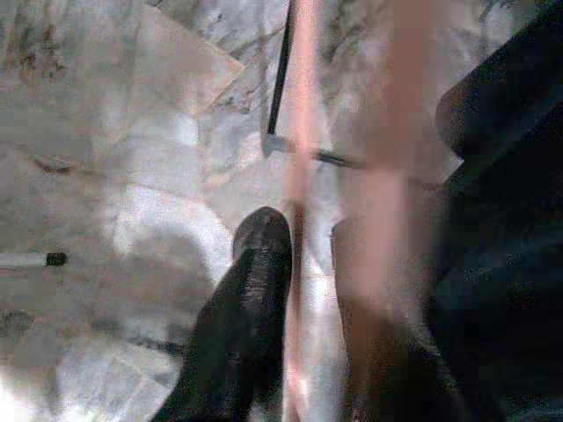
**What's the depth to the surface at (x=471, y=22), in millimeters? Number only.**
938

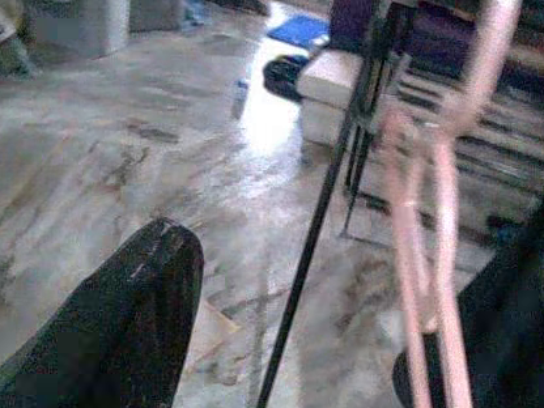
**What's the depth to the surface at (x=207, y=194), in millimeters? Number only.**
1316

